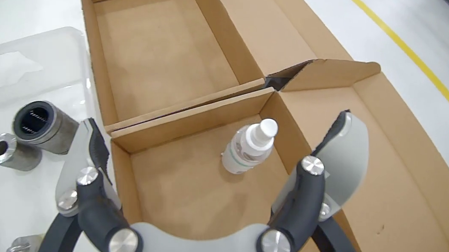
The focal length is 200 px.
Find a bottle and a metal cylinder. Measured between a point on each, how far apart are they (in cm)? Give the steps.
Bottle: at (248, 153), depth ≈ 19.4 cm
Metal cylinder: at (39, 121), depth ≈ 25.5 cm
Offset in the image plane ≈ 25.7 cm
Depth offset = 25.5 - 19.4 = 6.1 cm
Straight-line distance = sqrt(offset in the image plane^2 + depth offset^2) = sqrt(25.7^2 + 6.1^2) = 26.4 cm
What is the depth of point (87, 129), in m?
0.101
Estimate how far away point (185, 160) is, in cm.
28.8
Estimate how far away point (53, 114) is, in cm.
23.2
